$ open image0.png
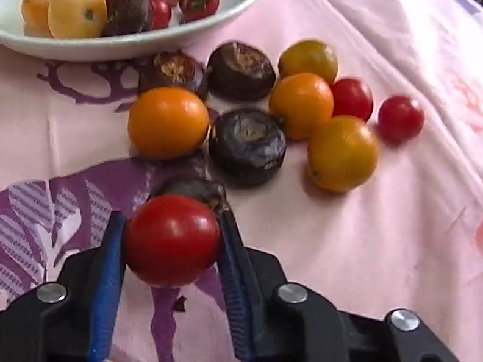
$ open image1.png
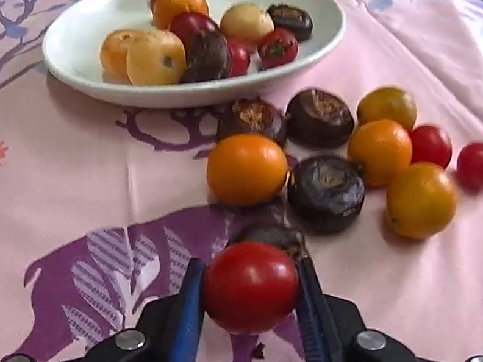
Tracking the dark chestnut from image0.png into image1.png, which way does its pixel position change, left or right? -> right
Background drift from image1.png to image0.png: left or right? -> left
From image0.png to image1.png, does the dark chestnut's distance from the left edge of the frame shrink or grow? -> grow
